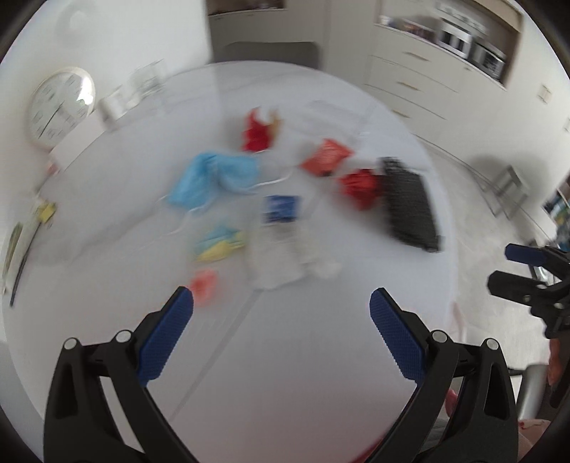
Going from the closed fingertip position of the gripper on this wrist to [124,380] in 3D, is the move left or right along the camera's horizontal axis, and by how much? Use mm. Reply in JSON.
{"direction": "left", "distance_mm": 47}

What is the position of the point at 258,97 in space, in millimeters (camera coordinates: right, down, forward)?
(-57, -344, 480)

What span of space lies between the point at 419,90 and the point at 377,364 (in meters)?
1.999

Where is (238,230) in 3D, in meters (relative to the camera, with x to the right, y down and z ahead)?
(-0.054, -0.003, 0.280)

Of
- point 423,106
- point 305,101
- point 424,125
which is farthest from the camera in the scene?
point 424,125

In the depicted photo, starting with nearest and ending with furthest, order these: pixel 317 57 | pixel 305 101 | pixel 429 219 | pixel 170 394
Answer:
pixel 170 394, pixel 429 219, pixel 305 101, pixel 317 57

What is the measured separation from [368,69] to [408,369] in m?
2.063

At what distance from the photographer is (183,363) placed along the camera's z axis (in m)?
0.196

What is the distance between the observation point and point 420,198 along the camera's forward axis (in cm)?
26.6

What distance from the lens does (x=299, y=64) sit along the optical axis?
63.4 cm

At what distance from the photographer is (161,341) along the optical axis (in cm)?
7.2

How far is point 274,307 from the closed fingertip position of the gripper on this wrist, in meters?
0.112

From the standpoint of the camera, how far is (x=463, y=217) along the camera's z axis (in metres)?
1.205

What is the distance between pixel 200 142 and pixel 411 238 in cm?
39.5

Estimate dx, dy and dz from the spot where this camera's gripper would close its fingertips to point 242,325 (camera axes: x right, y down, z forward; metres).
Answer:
(-0.042, 0.067, 0.091)

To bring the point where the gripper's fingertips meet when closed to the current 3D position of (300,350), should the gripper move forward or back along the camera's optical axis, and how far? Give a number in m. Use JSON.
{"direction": "forward", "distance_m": 0.077}

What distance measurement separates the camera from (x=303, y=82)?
0.538 m

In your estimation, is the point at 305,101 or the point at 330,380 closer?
the point at 330,380

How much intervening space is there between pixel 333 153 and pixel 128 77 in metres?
0.778

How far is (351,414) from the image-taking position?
166mm

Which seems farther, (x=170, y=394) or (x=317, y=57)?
(x=317, y=57)

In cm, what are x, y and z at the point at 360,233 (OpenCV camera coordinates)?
(10.6, 0.1, 27.9)

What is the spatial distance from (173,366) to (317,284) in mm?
195

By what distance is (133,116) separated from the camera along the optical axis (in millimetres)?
488

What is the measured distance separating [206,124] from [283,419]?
0.523m

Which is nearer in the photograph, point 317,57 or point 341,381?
point 341,381

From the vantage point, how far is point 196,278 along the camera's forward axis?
0.767 ft
